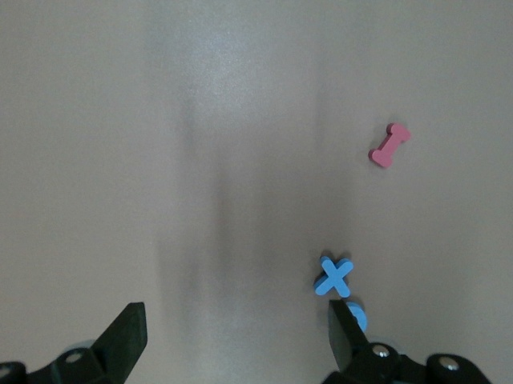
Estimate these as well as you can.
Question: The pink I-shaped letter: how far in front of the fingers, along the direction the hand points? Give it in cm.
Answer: Around 7.6 cm

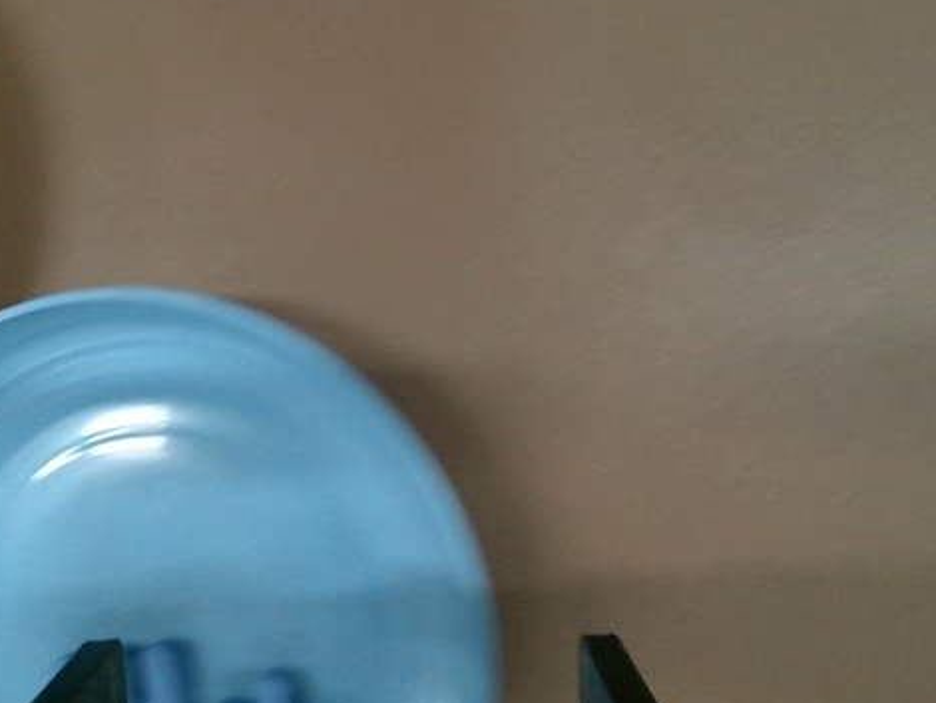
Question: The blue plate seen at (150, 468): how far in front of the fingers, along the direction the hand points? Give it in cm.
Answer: Around 6.5 cm

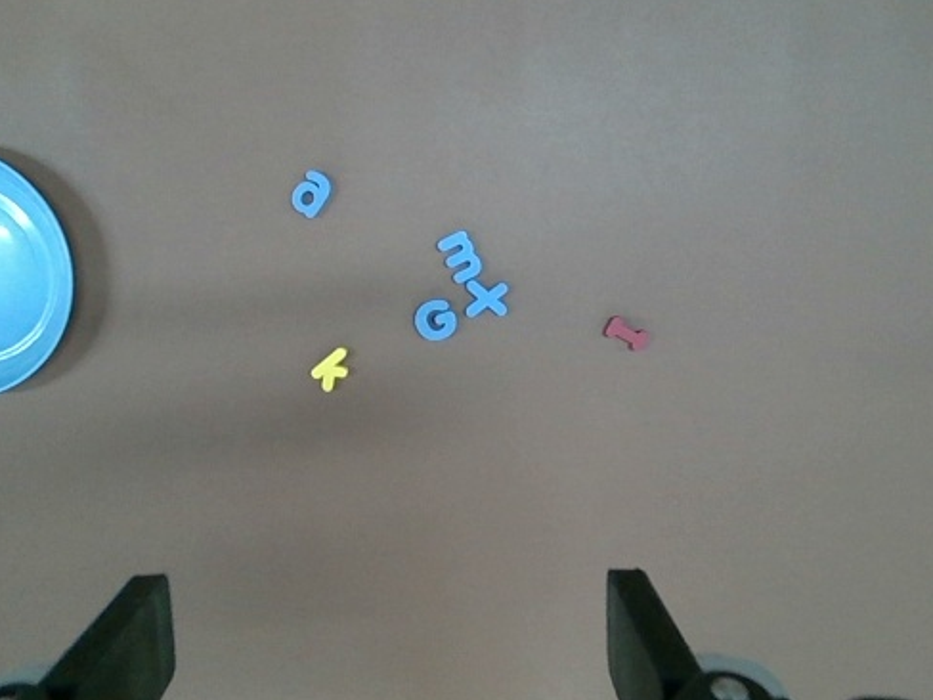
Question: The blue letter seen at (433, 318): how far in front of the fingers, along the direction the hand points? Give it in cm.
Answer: Around 41.8 cm

